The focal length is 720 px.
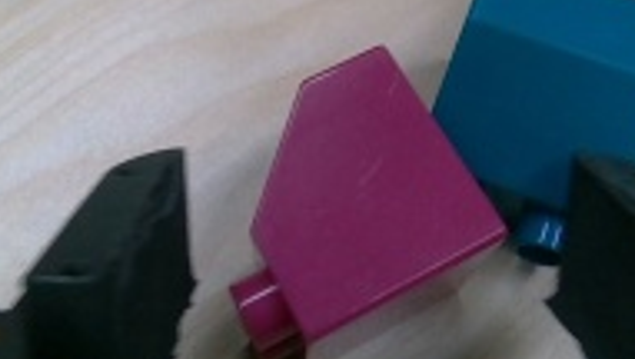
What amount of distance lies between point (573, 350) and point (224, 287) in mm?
57

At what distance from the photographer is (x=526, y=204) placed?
11.1 cm

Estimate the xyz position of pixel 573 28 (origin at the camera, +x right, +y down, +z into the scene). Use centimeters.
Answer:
(3.6, -2.2, 10.2)

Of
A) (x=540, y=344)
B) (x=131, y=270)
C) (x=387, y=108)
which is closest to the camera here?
(x=131, y=270)

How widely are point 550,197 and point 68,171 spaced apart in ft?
0.266

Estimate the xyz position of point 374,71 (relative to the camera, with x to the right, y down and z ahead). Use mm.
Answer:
(7, -14, 95)

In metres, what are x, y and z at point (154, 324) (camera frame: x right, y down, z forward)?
(-0.018, 0.016, 0.079)

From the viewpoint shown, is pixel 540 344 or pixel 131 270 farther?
pixel 540 344

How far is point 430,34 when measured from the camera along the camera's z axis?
0.138 m

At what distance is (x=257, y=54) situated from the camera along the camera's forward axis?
13.6 cm

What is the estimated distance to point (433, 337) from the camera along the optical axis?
0.117 meters

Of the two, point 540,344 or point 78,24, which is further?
point 78,24

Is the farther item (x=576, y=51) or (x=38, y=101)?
(x=38, y=101)

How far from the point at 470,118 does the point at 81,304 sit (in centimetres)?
6.4

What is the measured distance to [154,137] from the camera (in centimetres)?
12.9

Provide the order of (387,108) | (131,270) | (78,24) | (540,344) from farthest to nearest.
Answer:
(78,24)
(540,344)
(387,108)
(131,270)

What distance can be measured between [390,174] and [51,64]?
0.078 metres

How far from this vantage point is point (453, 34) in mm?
138

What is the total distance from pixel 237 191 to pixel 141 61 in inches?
1.27

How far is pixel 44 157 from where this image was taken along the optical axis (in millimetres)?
127

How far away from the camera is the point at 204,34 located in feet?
0.451

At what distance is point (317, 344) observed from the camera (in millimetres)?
84
